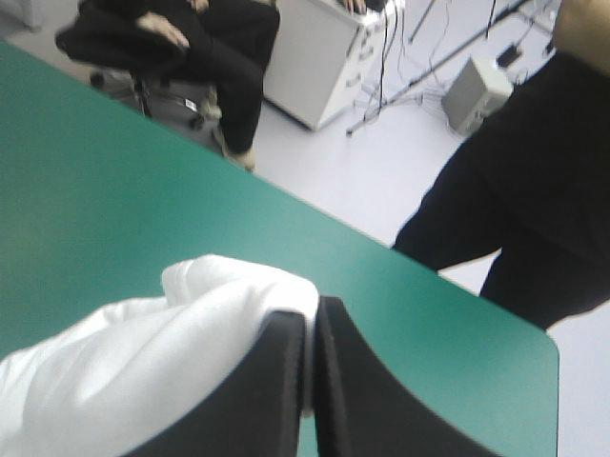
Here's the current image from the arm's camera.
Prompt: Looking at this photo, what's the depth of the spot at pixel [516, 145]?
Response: The depth is 810 millimeters.

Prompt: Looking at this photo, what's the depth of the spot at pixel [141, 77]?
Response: The depth is 1578 millimeters.

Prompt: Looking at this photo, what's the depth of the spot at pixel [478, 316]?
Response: The depth is 704 millimeters.

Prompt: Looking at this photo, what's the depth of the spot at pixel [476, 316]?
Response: The depth is 703 millimeters.

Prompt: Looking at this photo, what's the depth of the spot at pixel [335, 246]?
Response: The depth is 711 millimeters.

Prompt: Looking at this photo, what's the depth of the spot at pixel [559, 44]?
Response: The depth is 725 millimeters.

